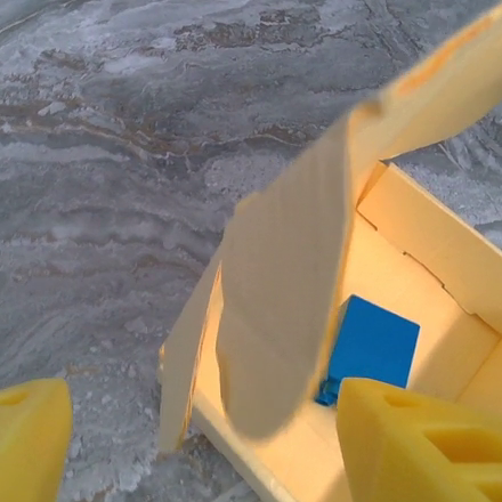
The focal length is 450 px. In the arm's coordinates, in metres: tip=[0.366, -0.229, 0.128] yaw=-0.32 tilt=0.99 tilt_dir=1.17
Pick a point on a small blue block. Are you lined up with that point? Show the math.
Small blue block: pixel (375, 343)
Where the gripper would land if it went straight down: (172, 453)
Offset right in the image: about 0.082 m
Offset up in the image: about 0.040 m
Image right, in the arm's axes = (cos(yaw), sin(yaw)) = (cos(-0.32), sin(-0.32)) = (0.949, -0.315)
Image up, in the arm's axes = (-sin(yaw), cos(yaw)) = (0.315, 0.949)
Move = offset right * image right + offset up * image up = 0.082 * (0.949, -0.315) + 0.040 * (0.315, 0.949) = (0.090, 0.012) m
Goal = tip + move = (0.366, -0.229) + (0.090, 0.012) = (0.456, -0.217) m
Distance to move = sqrt(0.090^2 + 0.012^2) = 0.091 m
Lined up (within 0.02 m)? 0.091 >= 0.02, so no
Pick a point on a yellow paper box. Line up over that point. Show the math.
Yellow paper box: pixel (477, 298)
Where the gripper would land if it went straight down: (172, 453)
Offset right in the image: about 0.151 m
Offset up in the image: about 0.071 m
Image right, in the arm's axes = (cos(yaw), sin(yaw)) = (cos(-0.32), sin(-0.32)) = (0.949, -0.315)
Image up, in the arm's axes = (-sin(yaw), cos(yaw)) = (0.315, 0.949)
Move = offset right * image right + offset up * image up = 0.151 * (0.949, -0.315) + 0.071 * (0.315, 0.949) = (0.166, 0.020) m
Goal = tip + move = (0.366, -0.229) + (0.166, 0.020) = (0.532, -0.209) m
Distance to move = sqrt(0.166^2 + 0.020^2) = 0.167 m
Lined up to begin with (within 0.02 m)? 0.167 >= 0.02, so no
